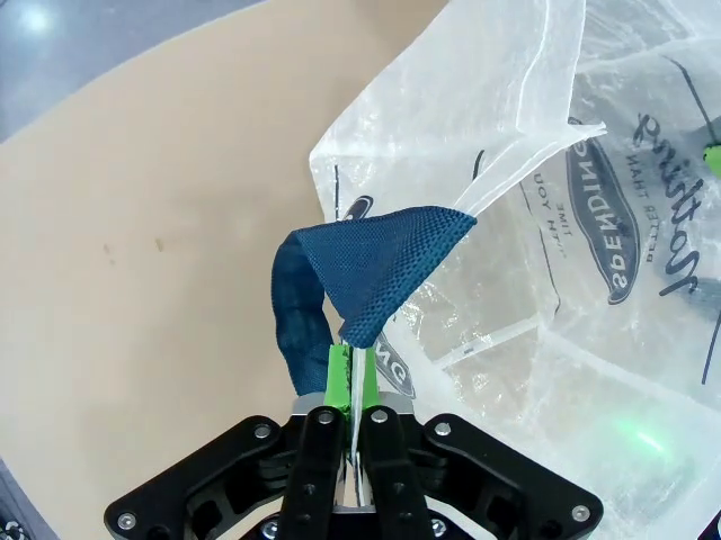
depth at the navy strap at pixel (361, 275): 4.7 inches.
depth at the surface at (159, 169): 13.3 inches.
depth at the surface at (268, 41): 13.3 inches.
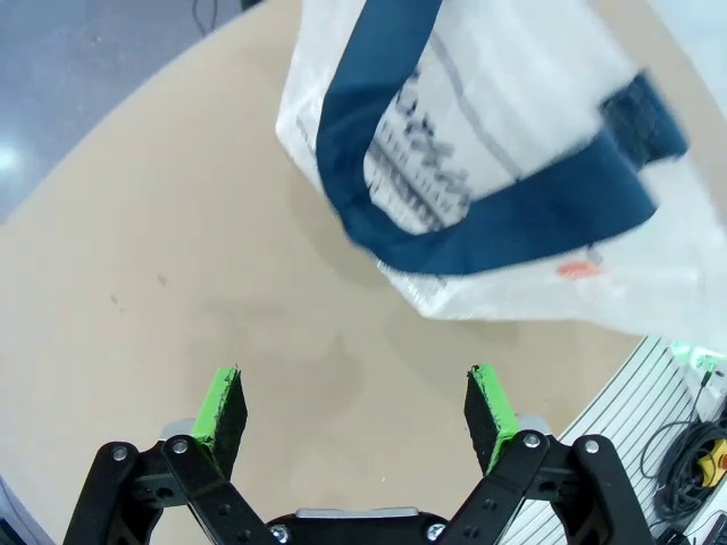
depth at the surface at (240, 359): 14.8 inches.
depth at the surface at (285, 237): 15.2 inches.
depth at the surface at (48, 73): 43.2 inches.
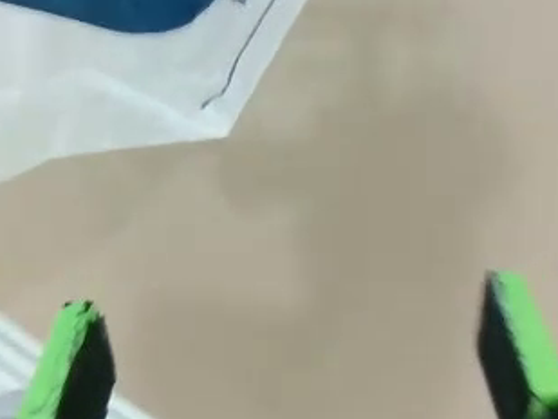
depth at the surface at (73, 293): 19.1 inches.
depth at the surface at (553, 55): 16.4 inches.
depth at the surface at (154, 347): 19.0 inches.
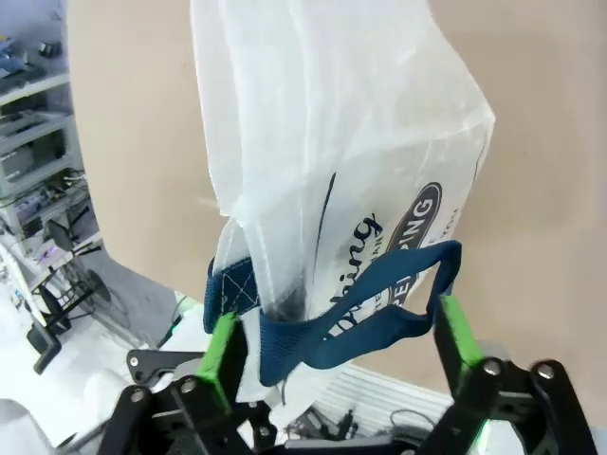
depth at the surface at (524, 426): 3.2 inches.
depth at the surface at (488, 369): 3.5 inches.
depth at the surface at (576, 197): 10.6 inches.
